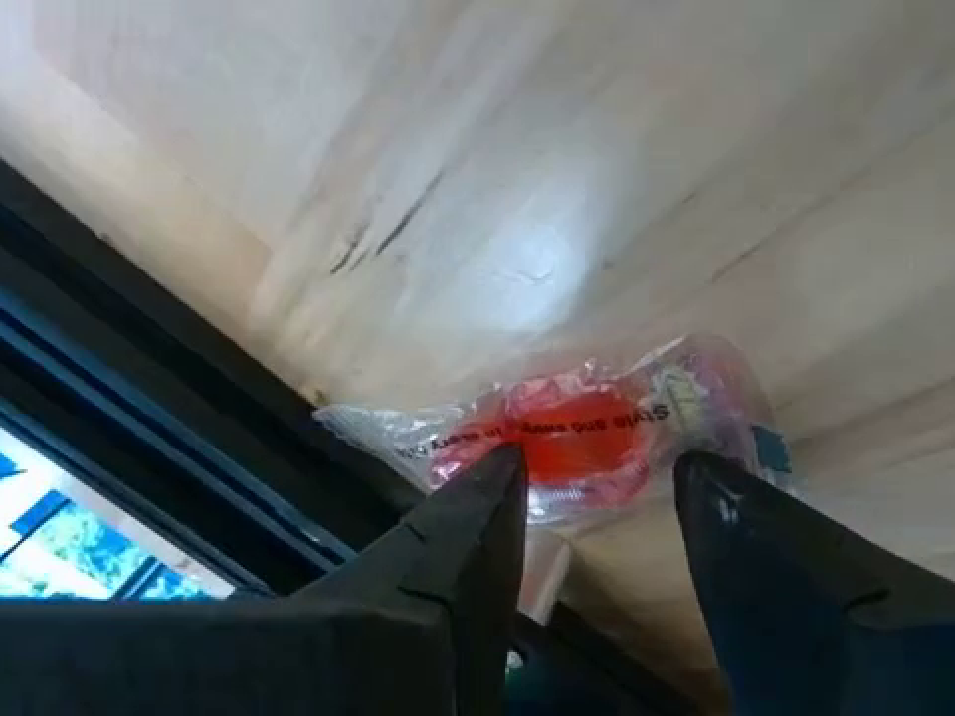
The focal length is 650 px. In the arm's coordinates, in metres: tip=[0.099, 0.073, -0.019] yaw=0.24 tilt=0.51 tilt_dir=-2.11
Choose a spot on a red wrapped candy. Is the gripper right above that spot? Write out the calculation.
Red wrapped candy: at (583, 430)
Going straight down, the gripper lands at: (619, 471)
Gap right in the image ≈ -0.006 m
Gap up in the image ≈ 0.008 m
Image right, in the arm's axes = (cos(yaw), sin(yaw)) = (cos(0.24), sin(0.24)) = (0.971, 0.238)
Image up, in the arm's axes = (-sin(yaw), cos(yaw)) = (-0.238, 0.971)
Move = gap right × image right + gap up × image up = -0.006 × (0.971, 0.238) + 0.008 × (-0.238, 0.971) = (-0.008, 0.006) m
Target = tip + move = (0.099, 0.073) + (-0.008, 0.006) = (0.091, 0.079) m
Length of the move = √((-0.008)² + 0.006²) = 0.010 m
Lined up (within 0.02 m)? 0.010 < 0.02, so yes
